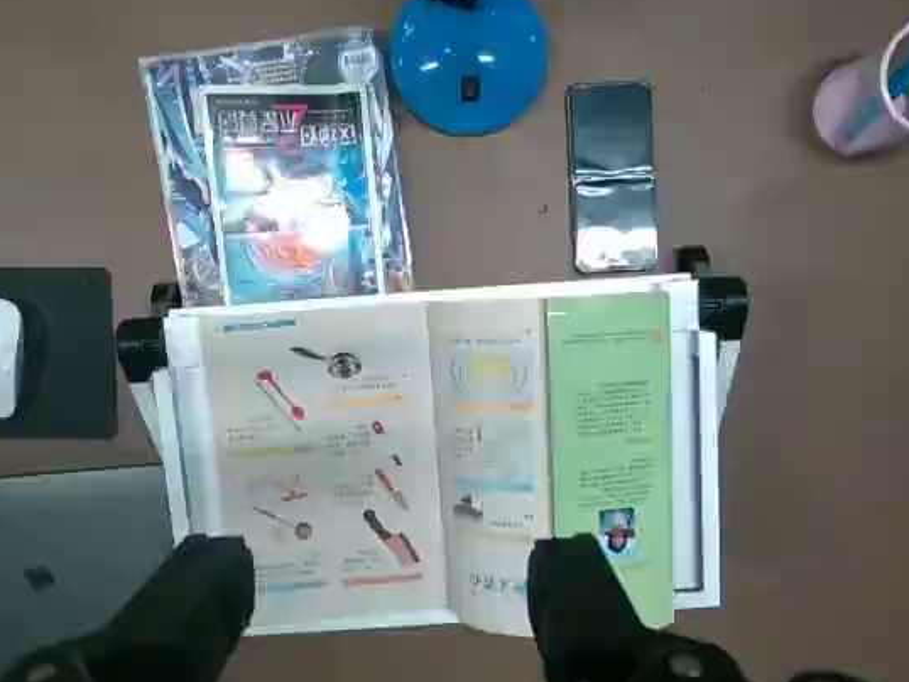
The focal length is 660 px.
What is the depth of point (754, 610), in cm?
63.6
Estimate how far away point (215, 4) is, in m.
0.573
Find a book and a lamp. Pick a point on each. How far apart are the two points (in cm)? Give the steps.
Book: at (492, 441), depth ≈ 45.6 cm
Lamp: at (468, 51), depth ≈ 56.9 cm
Offset across the image ≈ 32.4 cm
Depth offset = 56.9 - 45.6 = 11.3 cm
Straight-line distance = sqrt(offset across the image^2 + depth offset^2) = sqrt(32.4^2 + 11.3^2) = 34.3 cm
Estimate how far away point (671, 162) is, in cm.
58.7
